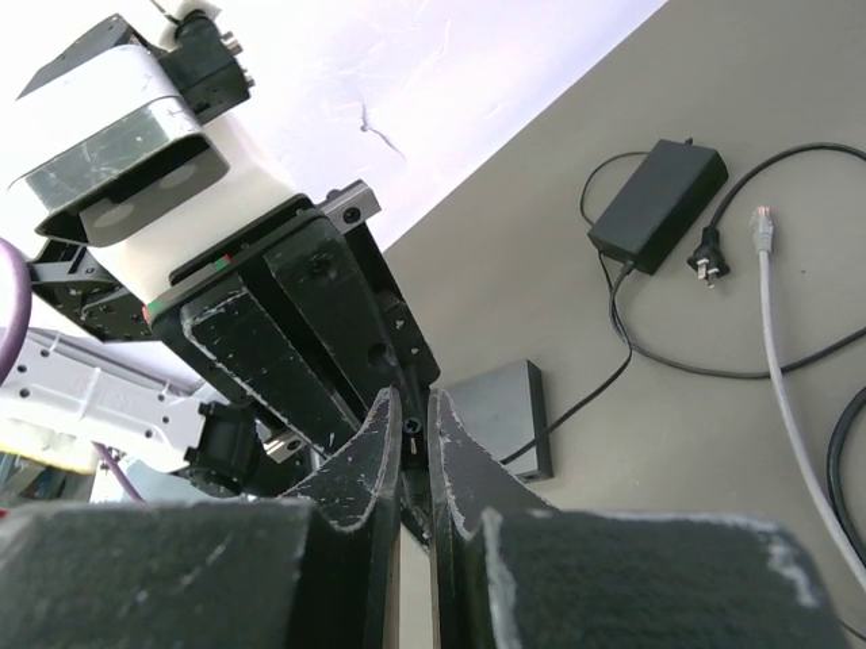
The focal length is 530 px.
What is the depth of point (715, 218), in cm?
42.6
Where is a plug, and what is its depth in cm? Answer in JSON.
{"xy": [708, 262], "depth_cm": 39.6}
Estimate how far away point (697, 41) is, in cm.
53.1
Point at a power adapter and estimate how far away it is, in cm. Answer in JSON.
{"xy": [678, 179], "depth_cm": 42.6}
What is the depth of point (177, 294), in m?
0.150
